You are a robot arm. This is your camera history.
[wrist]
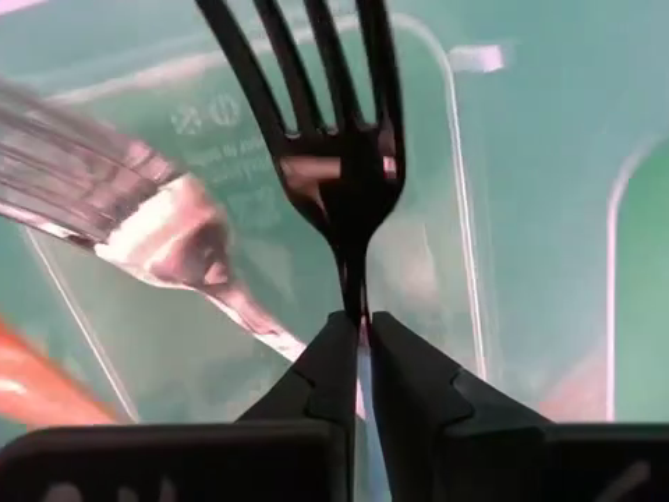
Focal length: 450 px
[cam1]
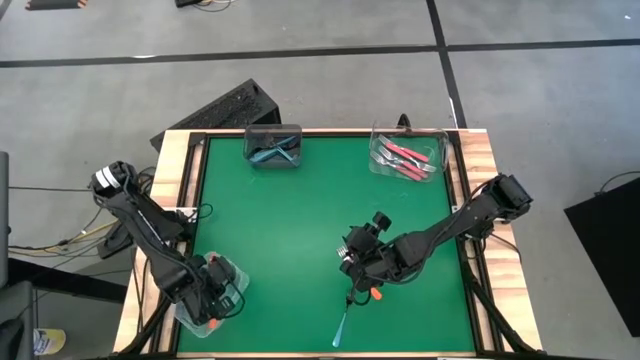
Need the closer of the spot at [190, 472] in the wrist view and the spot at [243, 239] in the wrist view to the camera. the spot at [190, 472] in the wrist view
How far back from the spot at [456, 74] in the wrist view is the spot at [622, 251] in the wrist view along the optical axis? 2.4 cm
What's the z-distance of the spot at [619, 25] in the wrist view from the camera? 15.7 cm
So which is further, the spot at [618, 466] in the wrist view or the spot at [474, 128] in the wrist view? the spot at [474, 128] in the wrist view
